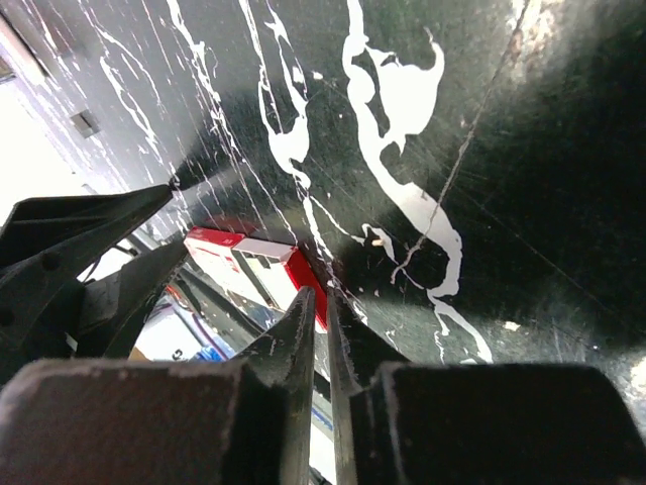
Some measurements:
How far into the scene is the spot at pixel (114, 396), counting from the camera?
~3.2 centimeters

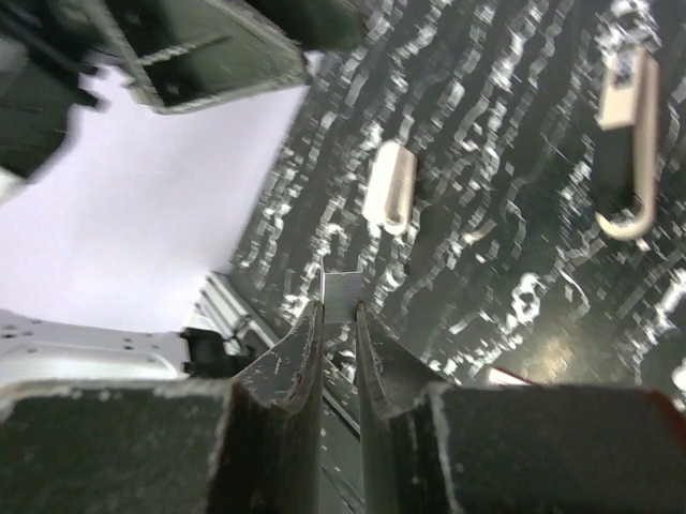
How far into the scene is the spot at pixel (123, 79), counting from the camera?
~63.2 centimeters

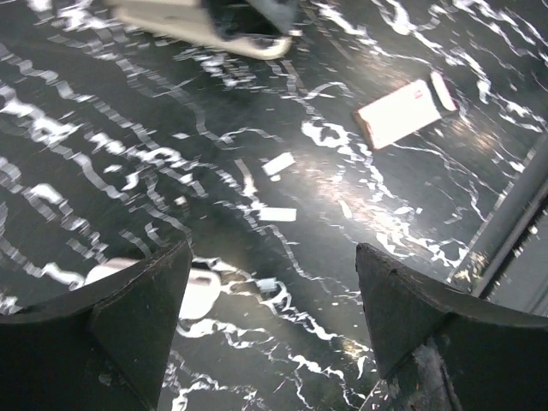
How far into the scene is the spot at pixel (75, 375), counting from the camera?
~6.6 centimeters

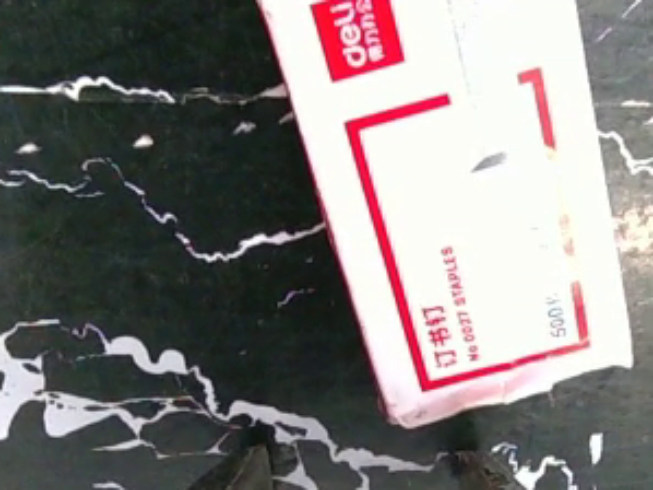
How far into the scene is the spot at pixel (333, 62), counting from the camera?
~11.4 centimeters

